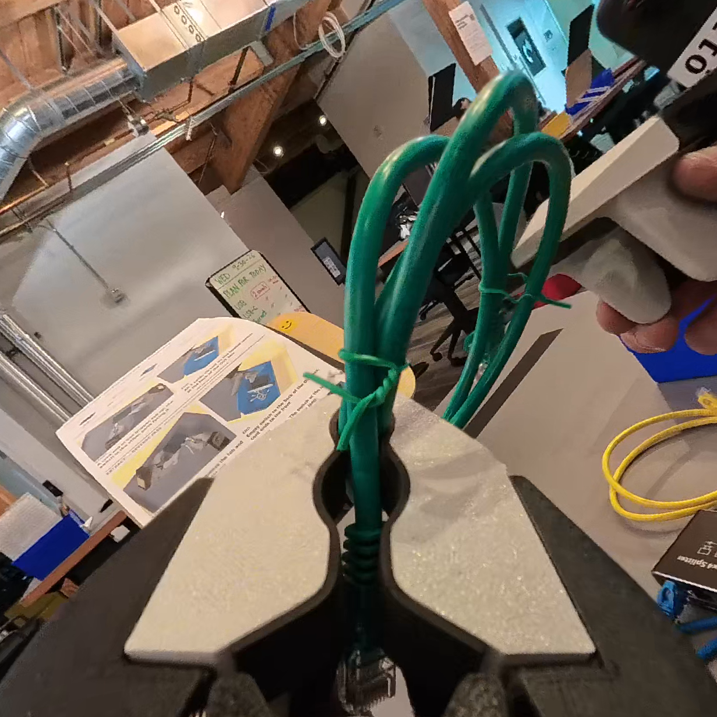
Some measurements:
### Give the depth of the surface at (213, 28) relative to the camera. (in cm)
Somewhere near 362.1 centimeters.

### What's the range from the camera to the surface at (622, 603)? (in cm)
Around 6.4 centimeters.

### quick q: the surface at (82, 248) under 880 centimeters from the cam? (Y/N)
Y.

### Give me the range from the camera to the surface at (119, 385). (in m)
Close to 0.711 meters.

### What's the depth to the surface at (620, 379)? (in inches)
It's roughly 22.7 inches from the lens.

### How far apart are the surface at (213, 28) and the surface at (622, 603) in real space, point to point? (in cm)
Just about 430.4 centimeters.

